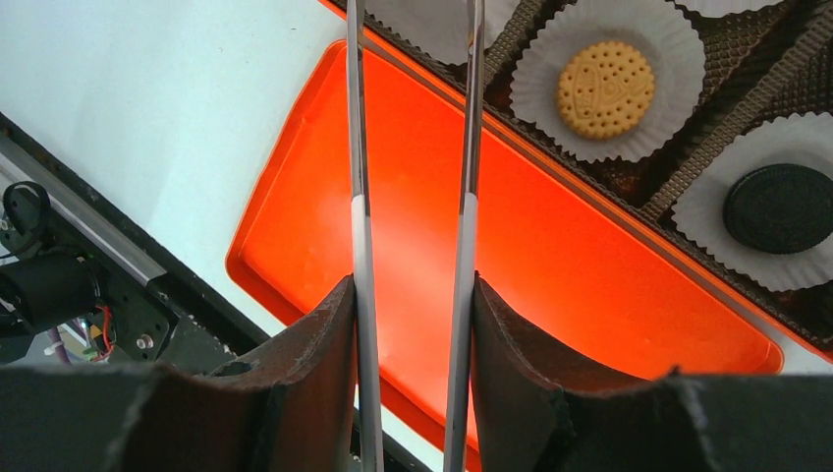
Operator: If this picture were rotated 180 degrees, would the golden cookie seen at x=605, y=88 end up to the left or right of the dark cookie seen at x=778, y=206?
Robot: right
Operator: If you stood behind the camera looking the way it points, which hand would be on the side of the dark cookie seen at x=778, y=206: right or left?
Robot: right
